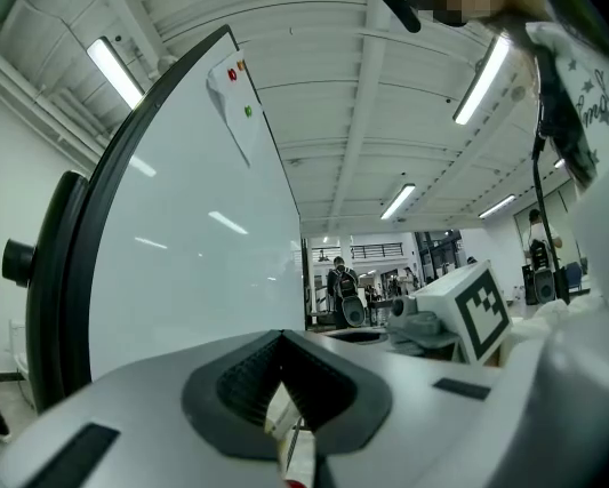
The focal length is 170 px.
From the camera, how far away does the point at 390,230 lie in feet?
13.641

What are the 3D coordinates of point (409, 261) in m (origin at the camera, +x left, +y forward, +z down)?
(-2.745, 4.209, 0.426)

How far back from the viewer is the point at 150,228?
0.115m

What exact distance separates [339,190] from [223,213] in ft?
11.201

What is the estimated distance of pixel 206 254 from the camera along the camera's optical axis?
0.197 m

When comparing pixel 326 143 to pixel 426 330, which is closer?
pixel 426 330

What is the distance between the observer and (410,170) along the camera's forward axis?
2978 mm

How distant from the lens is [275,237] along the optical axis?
22.75 inches

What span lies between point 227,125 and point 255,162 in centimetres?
15.6

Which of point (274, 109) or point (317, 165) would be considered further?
point (317, 165)

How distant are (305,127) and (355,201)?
226.4 centimetres

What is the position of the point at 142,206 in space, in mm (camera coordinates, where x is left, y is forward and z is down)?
(136, 107, -34)

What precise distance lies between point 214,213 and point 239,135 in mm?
207

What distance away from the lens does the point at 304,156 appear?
258.1 cm

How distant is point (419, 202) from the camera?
3.847 metres

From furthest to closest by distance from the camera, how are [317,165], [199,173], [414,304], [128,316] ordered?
[317,165], [199,173], [414,304], [128,316]

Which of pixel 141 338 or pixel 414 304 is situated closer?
pixel 141 338

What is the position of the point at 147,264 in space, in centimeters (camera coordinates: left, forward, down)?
(13.2, 11.1, 1.7)

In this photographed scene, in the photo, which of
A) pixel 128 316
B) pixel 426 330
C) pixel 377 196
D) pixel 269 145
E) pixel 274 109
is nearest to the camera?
pixel 128 316

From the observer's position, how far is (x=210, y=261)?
0.206 meters

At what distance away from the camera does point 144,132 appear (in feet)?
0.332

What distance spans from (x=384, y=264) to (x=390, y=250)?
386 millimetres

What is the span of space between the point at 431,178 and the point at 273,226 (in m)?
4.051
